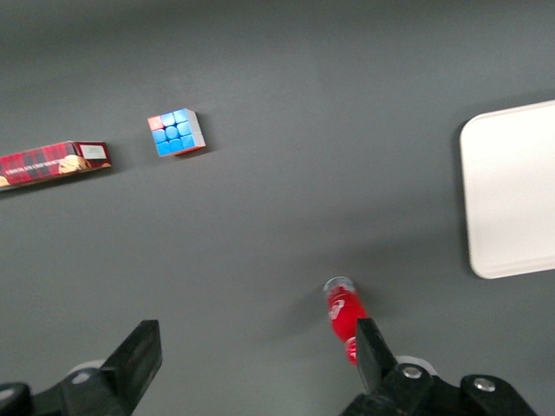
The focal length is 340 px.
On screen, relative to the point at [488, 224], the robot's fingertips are lower.
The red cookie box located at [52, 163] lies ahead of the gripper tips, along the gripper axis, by 312 millimetres.
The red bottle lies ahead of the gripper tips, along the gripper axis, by 285 millimetres.
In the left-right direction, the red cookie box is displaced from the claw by 298 millimetres to the left.
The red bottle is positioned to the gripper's right.
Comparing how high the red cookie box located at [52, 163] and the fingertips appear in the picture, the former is higher.
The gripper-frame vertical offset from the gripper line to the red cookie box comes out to 70 millimetres up.
